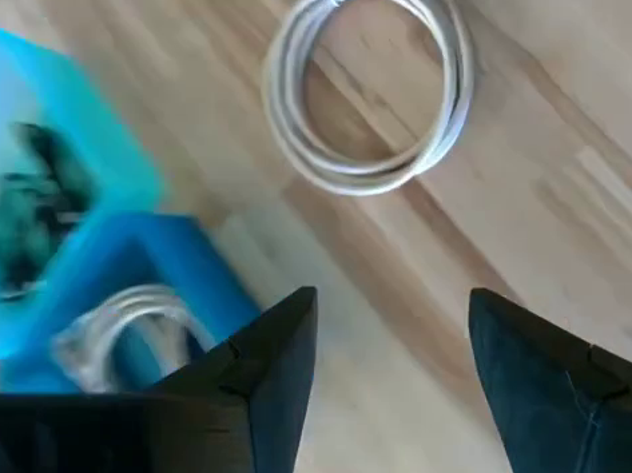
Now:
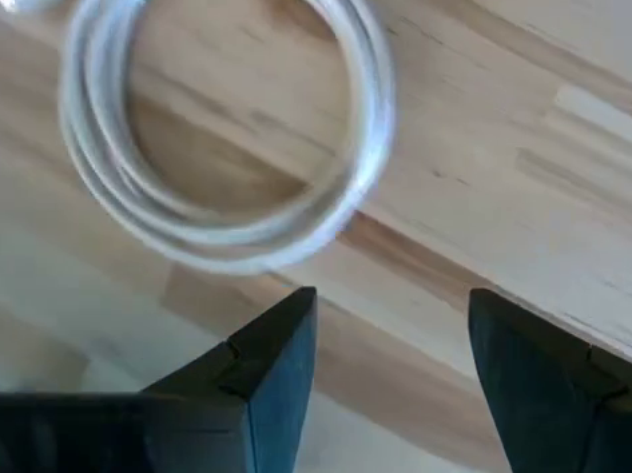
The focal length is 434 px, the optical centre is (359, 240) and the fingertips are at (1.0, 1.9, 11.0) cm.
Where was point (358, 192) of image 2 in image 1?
[422, 168]
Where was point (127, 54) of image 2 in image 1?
[316, 36]
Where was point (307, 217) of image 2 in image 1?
[385, 172]
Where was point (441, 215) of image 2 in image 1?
[471, 204]
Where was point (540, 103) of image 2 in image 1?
[565, 154]
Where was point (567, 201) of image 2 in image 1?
[561, 228]
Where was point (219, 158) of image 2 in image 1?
[348, 118]
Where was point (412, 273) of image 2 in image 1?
[439, 235]
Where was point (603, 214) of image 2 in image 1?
[583, 247]
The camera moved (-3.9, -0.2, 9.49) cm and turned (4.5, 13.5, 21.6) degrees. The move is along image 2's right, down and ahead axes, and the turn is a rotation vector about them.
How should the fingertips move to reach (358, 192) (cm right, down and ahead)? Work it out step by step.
Same point in image 1: (422, 168)
Lens distortion: small
With the camera's turn undone = (422, 168) rotated by (-4.5, -13.5, -21.6) degrees = (297, 203)
Disparity in x = 297 - 358 = -61 px
Pixels from centre = 297 - 359 = -62 px
Depth = (focal length * move right - pixels from centre * move ahead) / disparity = (434 * (-3.9) - (-62) * 9.49) / (-61) = (-1692.6 - (-588.38)) / (-61) = -1104.22 / (-61) = 18.1 cm
Right of the camera = (x - centre x) * depth / focal length = (358 - 359) * 18.1 / 434 = 0.0 cm
Down from the camera = (y - centre y) * depth / focal length = (192 - 240) * 18.1 / 434 = -2.0 cm
Offset = (right, down, depth) - fingertips = (0.0, -2.0, 18.1) - (1.0, 1.9, 11.0) = (-1.0, -3.9, 7.1) cm
Between the fingers? no
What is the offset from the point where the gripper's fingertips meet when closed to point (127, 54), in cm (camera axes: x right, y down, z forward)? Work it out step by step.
Same point in image 1: (316, 36)
Lens distortion: small
With the camera's turn undone = (316, 36) rotated by (-4.5, -13.5, -21.6) degrees = (143, 113)
Disparity in y = 113 - 54 = 59 px
Pixels from centre = 113 - 240 = -127 px
Depth = (focal length * move down - pixels from centre * move ahead) / disparity = (434 * (-0.2) - (-127) * 9.49) / 59 = (-86.8 - (-1205.23)) / 59 = 1118.43 / 59 = 19.0 cm
Right of the camera ≈ -10.3 cm
Down from the camera ≈ -8.3 cm
Offset = (right, down, depth) - fingertips = (-10.3, -8.3, 19.0) - (1.0, 1.9, 11.0) = (-11.3, -10.2, 8.0) cm
Between the fingers? no
